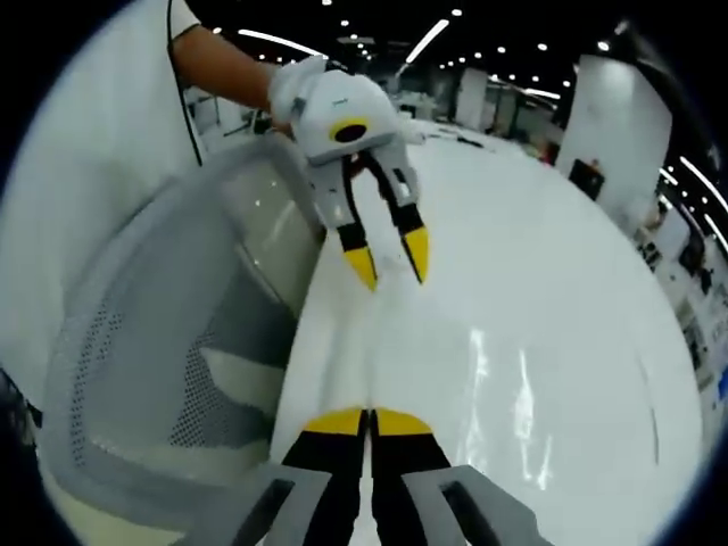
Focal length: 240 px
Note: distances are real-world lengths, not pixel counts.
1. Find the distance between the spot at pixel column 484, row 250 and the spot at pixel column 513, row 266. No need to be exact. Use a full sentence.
The straight-line distance between the spot at pixel column 484, row 250 and the spot at pixel column 513, row 266 is 5 cm.
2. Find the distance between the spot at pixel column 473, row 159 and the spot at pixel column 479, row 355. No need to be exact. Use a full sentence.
The straight-line distance between the spot at pixel column 473, row 159 and the spot at pixel column 479, row 355 is 62 cm.
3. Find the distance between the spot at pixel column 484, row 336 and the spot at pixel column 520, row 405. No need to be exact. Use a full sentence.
The straight-line distance between the spot at pixel column 484, row 336 and the spot at pixel column 520, row 405 is 9 cm.
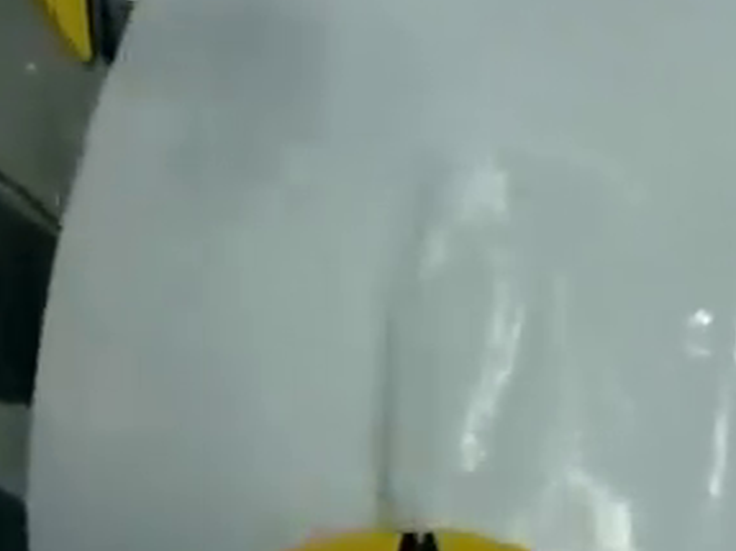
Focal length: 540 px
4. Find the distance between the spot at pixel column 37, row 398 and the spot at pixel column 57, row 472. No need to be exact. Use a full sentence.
The straight-line distance between the spot at pixel column 37, row 398 and the spot at pixel column 57, row 472 is 3 cm.
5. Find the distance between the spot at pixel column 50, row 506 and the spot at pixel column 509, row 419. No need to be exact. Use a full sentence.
The straight-line distance between the spot at pixel column 50, row 506 and the spot at pixel column 509, row 419 is 14 cm.
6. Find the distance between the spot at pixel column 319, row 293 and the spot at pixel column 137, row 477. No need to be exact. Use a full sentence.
The straight-line distance between the spot at pixel column 319, row 293 and the spot at pixel column 137, row 477 is 8 cm.
